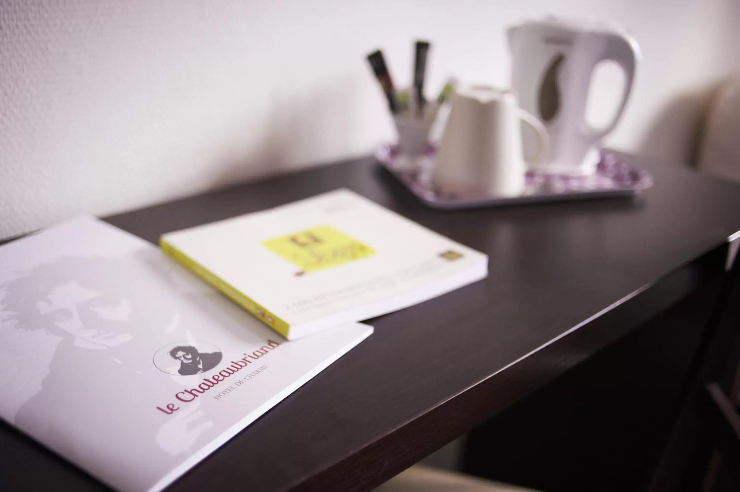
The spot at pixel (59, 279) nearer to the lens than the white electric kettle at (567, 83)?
yes
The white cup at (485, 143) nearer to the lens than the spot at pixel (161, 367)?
no
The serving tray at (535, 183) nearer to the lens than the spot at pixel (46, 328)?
no
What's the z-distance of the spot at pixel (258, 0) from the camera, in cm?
83 centimetres
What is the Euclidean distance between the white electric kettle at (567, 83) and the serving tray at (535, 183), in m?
0.11 metres
